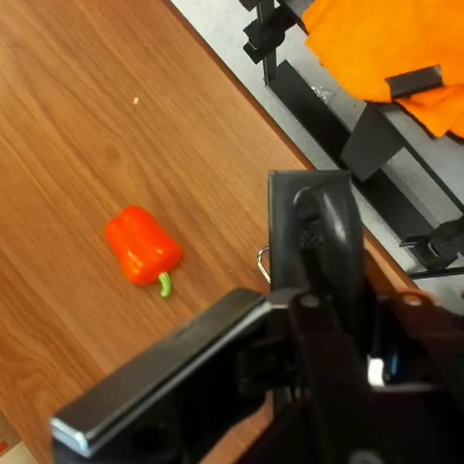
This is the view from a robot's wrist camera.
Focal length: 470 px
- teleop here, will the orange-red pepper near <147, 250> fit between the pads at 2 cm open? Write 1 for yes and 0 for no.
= 0
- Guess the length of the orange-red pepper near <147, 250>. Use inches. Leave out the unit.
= 2.6
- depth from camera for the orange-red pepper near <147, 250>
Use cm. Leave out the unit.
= 36.5
